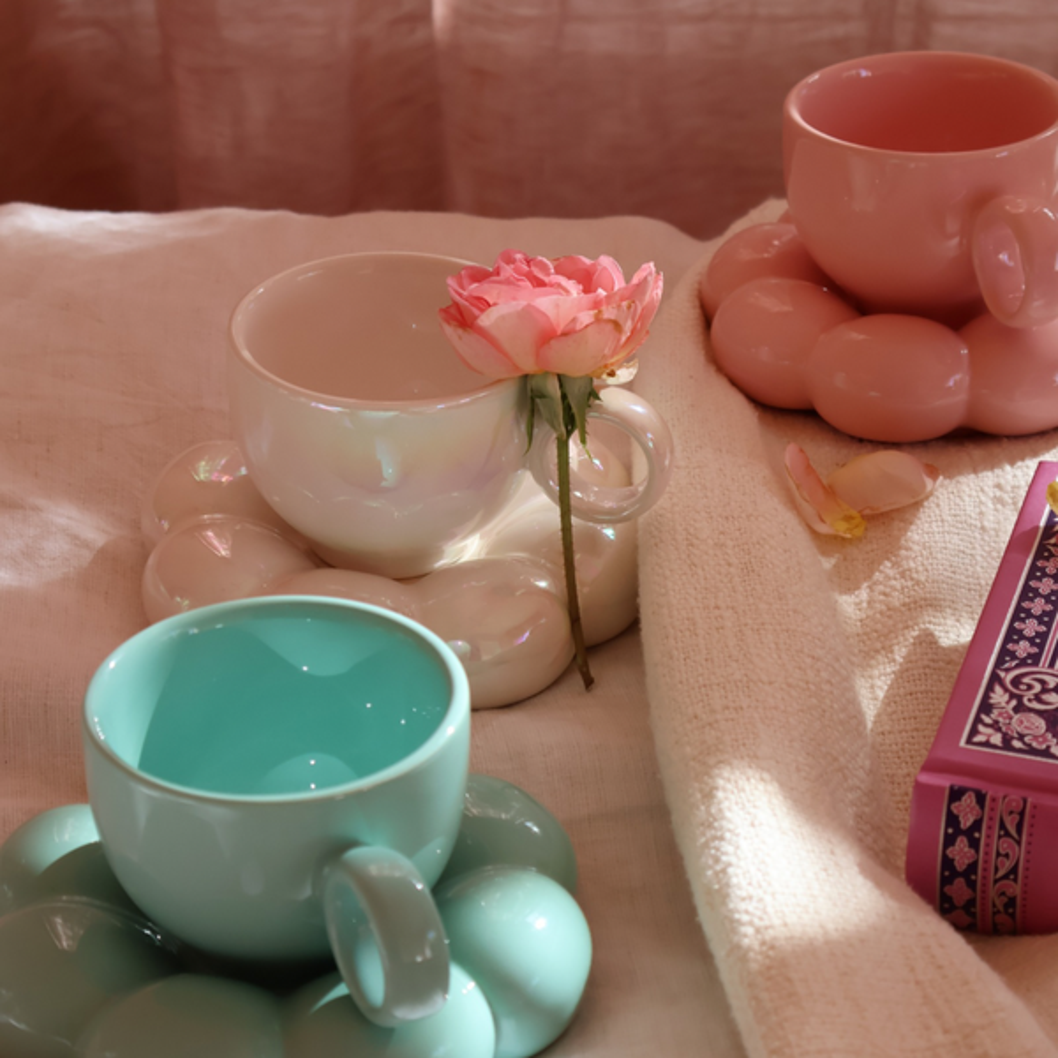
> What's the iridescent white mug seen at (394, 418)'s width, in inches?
4.0 inches
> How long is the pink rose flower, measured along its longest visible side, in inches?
2.5 inches
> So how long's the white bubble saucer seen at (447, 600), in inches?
6.1 inches
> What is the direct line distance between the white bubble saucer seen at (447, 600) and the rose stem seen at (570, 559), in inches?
1.6 inches
